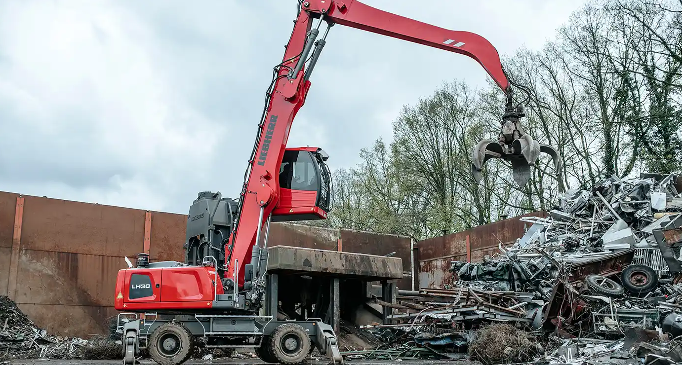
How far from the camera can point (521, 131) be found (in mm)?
10143

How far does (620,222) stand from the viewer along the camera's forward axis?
48.4 ft

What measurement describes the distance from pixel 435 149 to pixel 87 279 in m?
20.1

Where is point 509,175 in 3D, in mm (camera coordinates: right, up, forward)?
(7533, 320, 28222)

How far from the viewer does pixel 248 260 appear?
32.4 ft

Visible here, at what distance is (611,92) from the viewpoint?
24.5m

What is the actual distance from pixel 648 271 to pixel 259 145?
24.7ft

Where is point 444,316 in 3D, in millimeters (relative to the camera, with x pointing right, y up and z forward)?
(1955, -2537, 11887)

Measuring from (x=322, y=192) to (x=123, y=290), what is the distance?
3.39 m

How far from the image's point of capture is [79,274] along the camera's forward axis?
582 inches

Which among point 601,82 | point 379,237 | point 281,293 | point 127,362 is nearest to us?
point 127,362

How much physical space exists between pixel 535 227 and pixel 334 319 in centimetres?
668

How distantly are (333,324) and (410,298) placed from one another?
5.82ft

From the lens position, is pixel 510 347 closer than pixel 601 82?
Yes

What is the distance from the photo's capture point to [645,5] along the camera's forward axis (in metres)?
22.6

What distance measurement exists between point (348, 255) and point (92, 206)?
6.42 m

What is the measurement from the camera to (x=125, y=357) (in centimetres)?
909

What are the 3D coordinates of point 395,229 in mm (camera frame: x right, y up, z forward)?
(2559, -2202, 29451)

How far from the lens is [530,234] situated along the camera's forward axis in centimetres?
1706

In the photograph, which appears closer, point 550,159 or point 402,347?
point 402,347

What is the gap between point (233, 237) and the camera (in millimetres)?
10045

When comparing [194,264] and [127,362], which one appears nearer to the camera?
[127,362]

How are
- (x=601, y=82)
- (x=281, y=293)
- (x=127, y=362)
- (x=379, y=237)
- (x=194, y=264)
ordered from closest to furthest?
(x=127, y=362)
(x=194, y=264)
(x=281, y=293)
(x=379, y=237)
(x=601, y=82)
